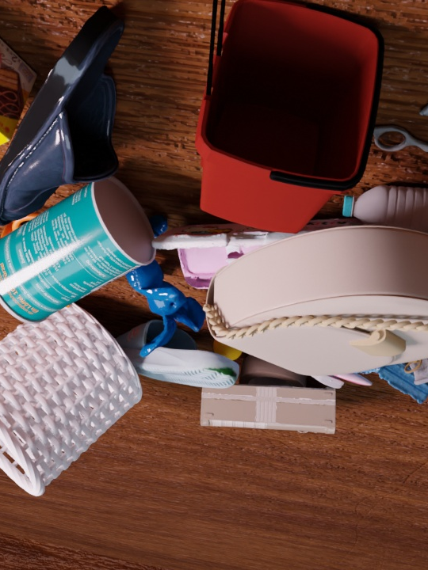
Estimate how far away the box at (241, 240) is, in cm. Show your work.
Edge pixels: (155, 239), (358, 224)
Real size ≈ 20.5 cm
Size in the image = √((358 − 155)² + (239 − 224)²) = 204 px
Focal length ≈ 730 px
Depth = focal length × real size / size in the image = 730 × 20.5 / 204 = 73.4 cm
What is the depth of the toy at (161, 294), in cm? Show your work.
Edge pixels: (151, 217), (197, 331)
Real size ≈ 14.0 cm
Size in the image = √((197 − 151)² + (331 − 217)²) = 123 px
Depth = focal length × real size / size in the image = 730 × 14.0 / 123 = 83.1 cm
